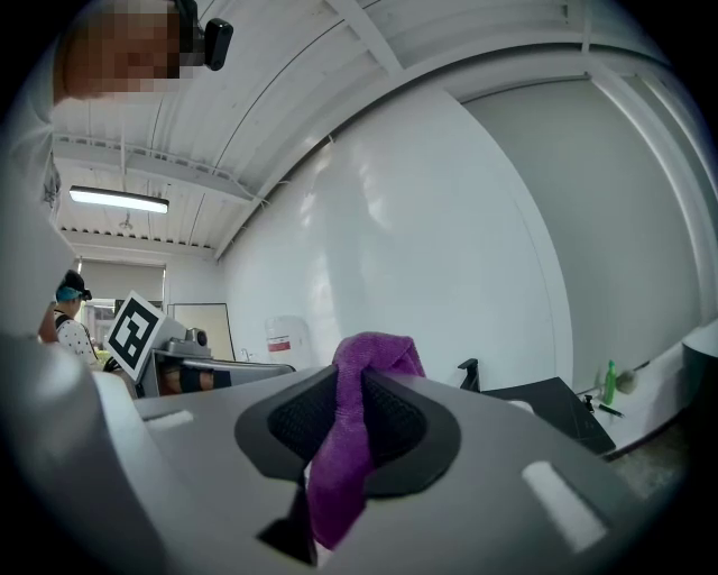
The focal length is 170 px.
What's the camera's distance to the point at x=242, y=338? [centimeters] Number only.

223.0

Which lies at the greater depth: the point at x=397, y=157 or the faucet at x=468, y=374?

point at x=397, y=157

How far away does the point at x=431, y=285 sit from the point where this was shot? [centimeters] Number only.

80.8

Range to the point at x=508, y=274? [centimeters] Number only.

60.6

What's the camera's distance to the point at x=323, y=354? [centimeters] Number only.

121.8

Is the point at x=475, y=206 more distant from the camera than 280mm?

Yes

